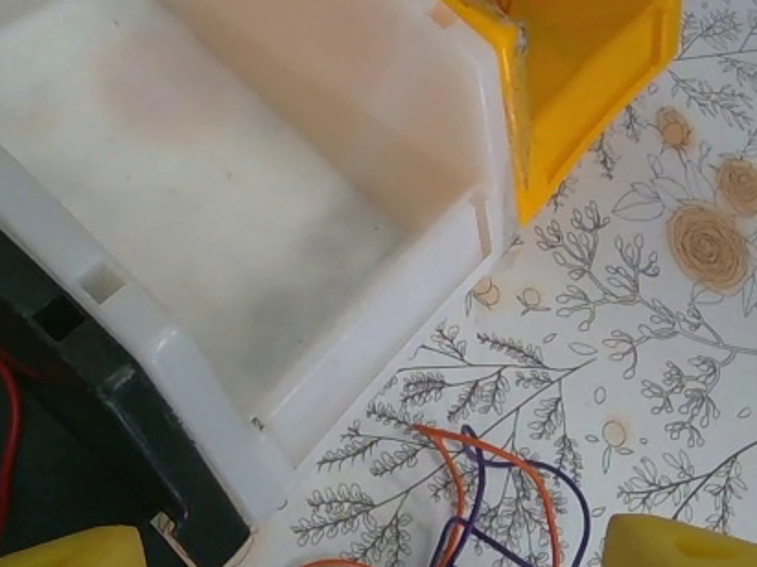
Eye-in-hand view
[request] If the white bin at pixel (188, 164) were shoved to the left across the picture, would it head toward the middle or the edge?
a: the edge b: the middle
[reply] a
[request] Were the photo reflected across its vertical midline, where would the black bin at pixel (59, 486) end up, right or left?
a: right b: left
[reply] a
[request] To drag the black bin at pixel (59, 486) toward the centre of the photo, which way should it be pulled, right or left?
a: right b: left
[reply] a
